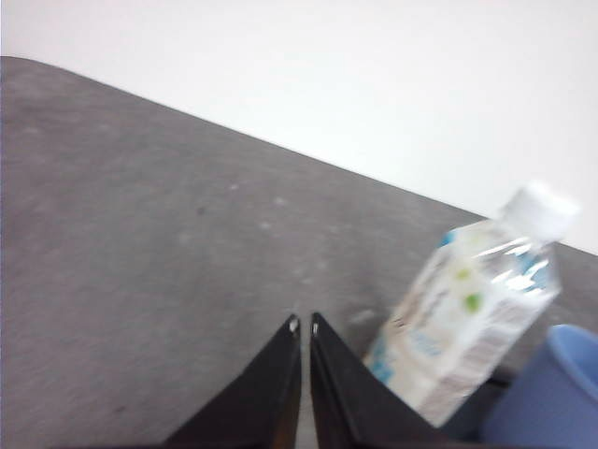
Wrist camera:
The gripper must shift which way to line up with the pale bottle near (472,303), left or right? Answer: right
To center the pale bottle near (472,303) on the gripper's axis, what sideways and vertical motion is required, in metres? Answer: 0.087 to the right, 0.047 down
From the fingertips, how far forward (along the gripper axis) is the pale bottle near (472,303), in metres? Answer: 0.092
